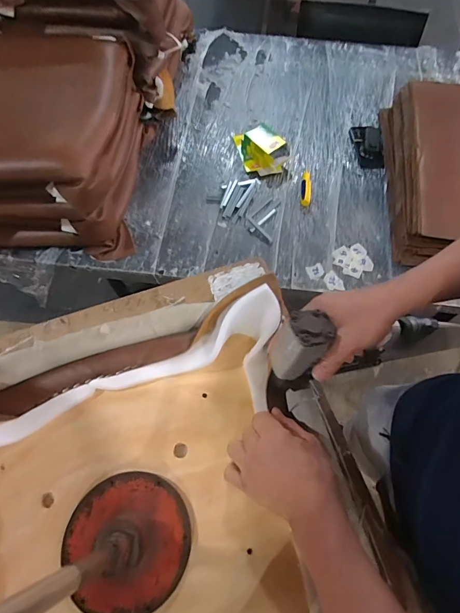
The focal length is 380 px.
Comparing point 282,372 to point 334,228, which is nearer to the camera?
point 282,372

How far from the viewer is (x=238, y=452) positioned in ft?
1.59

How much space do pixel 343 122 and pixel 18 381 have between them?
1172 millimetres

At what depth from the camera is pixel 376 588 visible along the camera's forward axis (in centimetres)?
34.6

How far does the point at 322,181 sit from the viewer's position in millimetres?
1106

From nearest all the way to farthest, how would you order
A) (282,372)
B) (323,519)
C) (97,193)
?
(323,519), (282,372), (97,193)

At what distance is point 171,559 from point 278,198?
35.11 inches

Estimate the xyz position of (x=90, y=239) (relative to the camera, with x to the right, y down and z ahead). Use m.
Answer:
(-0.352, -0.176, 0.979)

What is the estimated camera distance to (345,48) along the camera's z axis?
1305 millimetres

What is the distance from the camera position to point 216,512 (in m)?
0.49

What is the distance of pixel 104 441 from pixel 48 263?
666 millimetres

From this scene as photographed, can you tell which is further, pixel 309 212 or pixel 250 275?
pixel 309 212

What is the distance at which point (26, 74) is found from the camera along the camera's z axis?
2.703 feet

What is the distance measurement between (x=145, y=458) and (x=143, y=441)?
0.84 inches

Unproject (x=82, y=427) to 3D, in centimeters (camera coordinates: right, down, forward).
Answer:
(-19.5, 15.7, 53.3)

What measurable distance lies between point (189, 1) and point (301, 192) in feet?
5.36

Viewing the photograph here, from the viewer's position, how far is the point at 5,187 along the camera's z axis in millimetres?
852

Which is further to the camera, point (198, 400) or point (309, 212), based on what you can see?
point (309, 212)

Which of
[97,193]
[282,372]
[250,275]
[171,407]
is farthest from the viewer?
[97,193]

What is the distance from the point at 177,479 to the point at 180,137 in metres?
1.02

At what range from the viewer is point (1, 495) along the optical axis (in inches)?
20.36

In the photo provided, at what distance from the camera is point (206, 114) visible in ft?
4.03

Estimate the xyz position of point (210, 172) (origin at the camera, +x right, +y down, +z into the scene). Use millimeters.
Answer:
(-56, -410, 1128)
